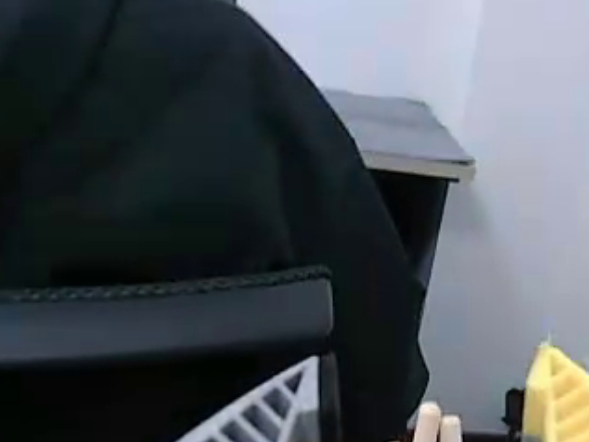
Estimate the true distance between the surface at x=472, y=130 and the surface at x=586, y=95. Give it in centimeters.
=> 21.5 centimeters.
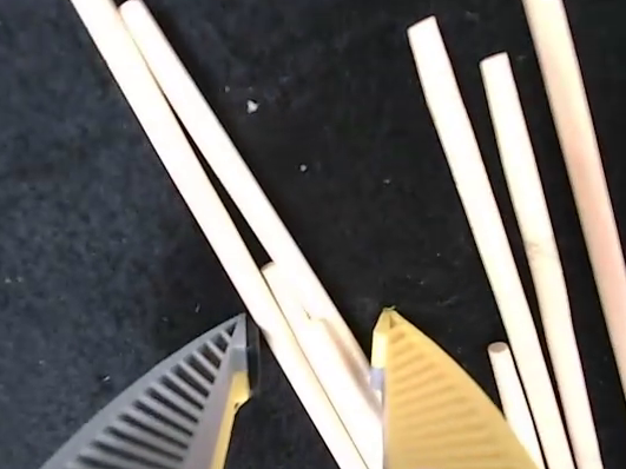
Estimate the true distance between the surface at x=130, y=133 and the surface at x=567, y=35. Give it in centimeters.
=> 8.0 centimeters.
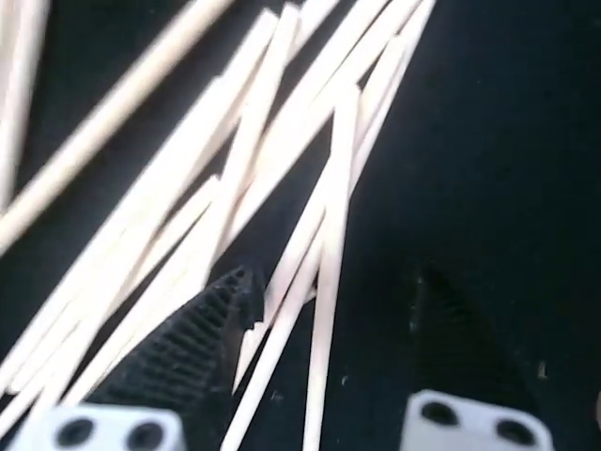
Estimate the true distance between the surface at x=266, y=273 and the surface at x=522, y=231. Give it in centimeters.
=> 8.1 centimeters.
